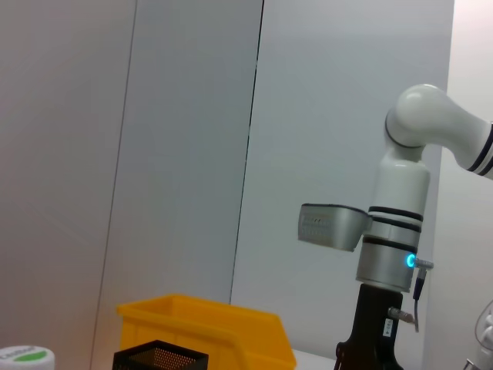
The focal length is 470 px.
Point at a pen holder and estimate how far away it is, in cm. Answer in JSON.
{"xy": [159, 357], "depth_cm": 52.7}
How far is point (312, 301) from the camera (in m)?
0.966
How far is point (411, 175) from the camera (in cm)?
54.1
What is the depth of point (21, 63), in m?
0.537
